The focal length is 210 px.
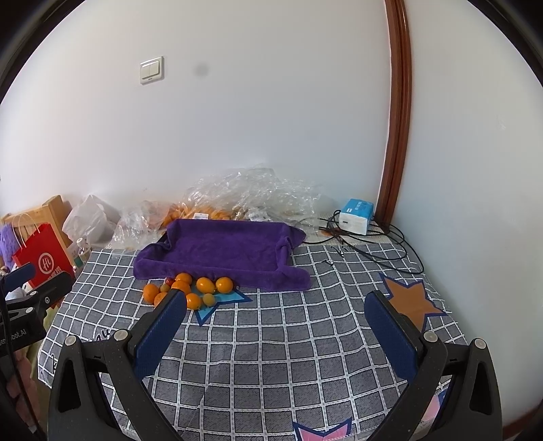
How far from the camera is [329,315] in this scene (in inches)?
13.68

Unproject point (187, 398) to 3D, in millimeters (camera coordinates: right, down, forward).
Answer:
(-127, 240, 206)

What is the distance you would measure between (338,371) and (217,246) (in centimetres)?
41.0

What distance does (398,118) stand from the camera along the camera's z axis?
527mm

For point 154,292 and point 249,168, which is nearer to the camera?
point 154,292

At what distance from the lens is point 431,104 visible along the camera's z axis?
0.386 m

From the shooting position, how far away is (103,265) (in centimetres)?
42.0

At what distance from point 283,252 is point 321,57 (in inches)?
23.22

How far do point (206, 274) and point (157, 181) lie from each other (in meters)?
0.454

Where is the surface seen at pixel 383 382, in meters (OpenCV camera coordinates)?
(0.162, 0.229, 0.223)

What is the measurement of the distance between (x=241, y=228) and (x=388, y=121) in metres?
0.607

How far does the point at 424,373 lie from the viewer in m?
0.044

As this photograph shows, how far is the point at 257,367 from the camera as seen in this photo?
26.3cm

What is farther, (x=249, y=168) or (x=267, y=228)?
(x=249, y=168)

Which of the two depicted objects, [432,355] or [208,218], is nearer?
[432,355]

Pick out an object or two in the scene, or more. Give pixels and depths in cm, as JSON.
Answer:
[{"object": "grey checked tablecloth", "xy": [271, 339], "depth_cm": 30.8}, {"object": "blue-white box", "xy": [356, 211], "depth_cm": 59.9}, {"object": "purple towel-lined tray", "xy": [224, 251], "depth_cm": 50.8}]

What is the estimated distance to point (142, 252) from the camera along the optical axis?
42.8 centimetres

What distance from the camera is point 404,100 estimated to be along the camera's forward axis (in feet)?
1.583
